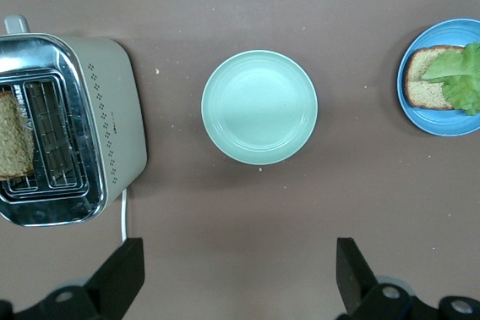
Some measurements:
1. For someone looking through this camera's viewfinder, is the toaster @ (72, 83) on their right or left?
left
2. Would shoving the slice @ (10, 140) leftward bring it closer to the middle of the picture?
no
